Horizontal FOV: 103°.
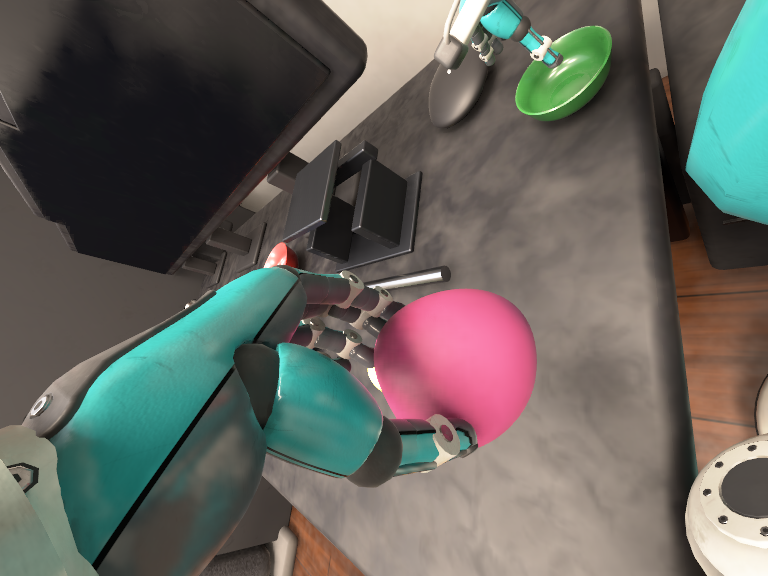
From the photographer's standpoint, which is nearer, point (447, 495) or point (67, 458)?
point (67, 458)

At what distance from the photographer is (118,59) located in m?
0.338

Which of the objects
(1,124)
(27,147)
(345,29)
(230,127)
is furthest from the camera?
(27,147)

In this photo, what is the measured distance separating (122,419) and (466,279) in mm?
304

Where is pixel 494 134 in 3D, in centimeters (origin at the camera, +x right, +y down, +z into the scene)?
(12.3, -17.2, 34.2)

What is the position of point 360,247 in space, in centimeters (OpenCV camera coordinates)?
(-3.7, -6.3, 47.7)

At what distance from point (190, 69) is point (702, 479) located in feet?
1.741

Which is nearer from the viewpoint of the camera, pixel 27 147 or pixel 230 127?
pixel 230 127

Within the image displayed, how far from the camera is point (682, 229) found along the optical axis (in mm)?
722

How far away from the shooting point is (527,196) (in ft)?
0.951

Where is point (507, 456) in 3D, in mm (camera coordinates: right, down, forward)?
(97, 133, 241)

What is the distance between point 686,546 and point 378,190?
38.4 centimetres

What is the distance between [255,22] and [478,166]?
0.257m

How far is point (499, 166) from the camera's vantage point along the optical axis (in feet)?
1.065

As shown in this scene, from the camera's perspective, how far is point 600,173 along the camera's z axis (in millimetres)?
246

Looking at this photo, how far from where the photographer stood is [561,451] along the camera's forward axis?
0.215 meters

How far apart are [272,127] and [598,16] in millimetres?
371

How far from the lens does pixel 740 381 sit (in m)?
0.644

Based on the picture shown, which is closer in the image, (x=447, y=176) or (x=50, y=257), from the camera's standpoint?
(x=447, y=176)

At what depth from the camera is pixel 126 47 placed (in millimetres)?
322

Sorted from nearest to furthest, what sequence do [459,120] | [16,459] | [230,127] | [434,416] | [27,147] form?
[16,459] < [434,416] < [459,120] < [230,127] < [27,147]

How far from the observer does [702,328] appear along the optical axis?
27.83 inches

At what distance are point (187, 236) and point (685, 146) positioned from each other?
107.5 centimetres
